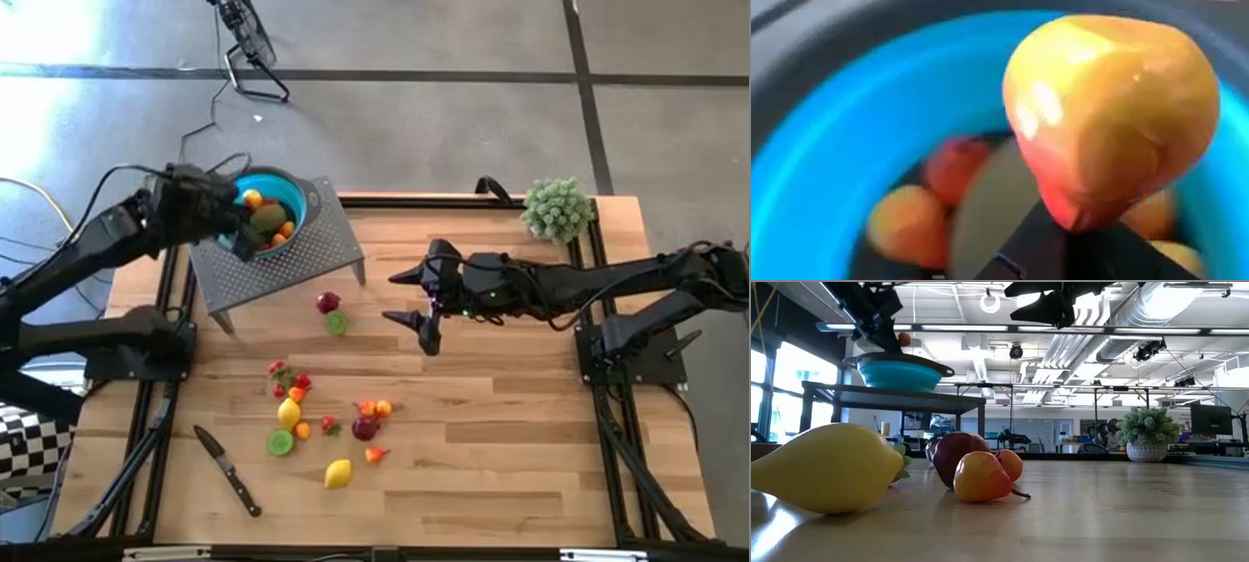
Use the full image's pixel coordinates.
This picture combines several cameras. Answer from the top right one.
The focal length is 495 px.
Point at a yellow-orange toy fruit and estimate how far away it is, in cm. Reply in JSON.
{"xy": [1110, 113], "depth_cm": 7.5}
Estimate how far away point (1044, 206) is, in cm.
9.9
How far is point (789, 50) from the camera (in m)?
0.168
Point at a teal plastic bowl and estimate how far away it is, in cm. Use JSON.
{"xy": [774, 229], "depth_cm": 16.7}
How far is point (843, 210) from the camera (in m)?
0.189
